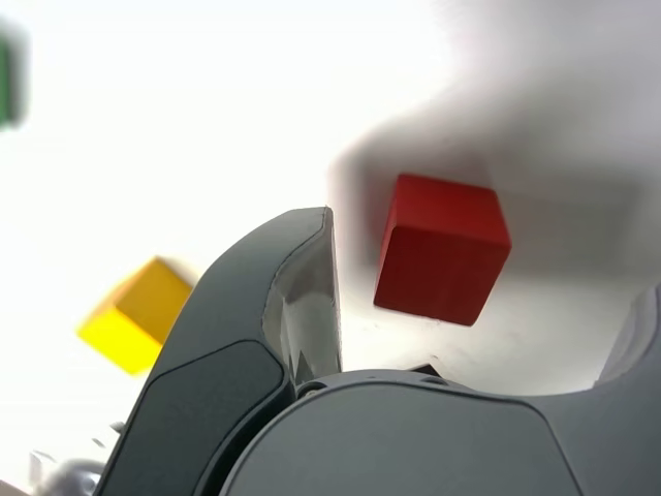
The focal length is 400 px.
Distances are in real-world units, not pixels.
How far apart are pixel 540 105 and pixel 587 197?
44 mm

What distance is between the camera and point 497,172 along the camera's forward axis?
0.519 ft

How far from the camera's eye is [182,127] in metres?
0.17

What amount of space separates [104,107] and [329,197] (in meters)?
0.10

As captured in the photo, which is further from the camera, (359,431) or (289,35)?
(289,35)

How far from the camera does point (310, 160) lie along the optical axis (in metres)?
0.17

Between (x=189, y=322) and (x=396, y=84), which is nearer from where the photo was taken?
(x=189, y=322)

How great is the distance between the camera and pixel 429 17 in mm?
132

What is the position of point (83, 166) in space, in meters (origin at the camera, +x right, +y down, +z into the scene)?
(-0.117, -0.039, 0.192)

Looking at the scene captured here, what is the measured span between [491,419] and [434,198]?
0.11m

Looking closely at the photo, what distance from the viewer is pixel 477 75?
0.14 meters

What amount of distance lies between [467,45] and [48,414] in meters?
0.43

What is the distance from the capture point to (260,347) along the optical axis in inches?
2.88

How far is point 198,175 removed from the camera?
0.18 m

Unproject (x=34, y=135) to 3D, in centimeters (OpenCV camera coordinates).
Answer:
(-13.7, -5.3, 18.7)

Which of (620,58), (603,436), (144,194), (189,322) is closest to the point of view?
(603,436)

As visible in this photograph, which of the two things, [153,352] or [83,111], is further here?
[153,352]

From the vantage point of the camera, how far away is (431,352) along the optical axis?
0.736 ft

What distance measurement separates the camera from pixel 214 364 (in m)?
0.07

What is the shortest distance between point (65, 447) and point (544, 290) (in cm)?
45.2

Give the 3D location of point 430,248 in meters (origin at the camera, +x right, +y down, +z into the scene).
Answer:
(0.035, 0.000, 0.137)

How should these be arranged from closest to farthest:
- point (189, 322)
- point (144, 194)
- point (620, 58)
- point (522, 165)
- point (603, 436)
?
point (603, 436)
point (189, 322)
point (620, 58)
point (522, 165)
point (144, 194)

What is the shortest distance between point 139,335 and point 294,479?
0.17 meters
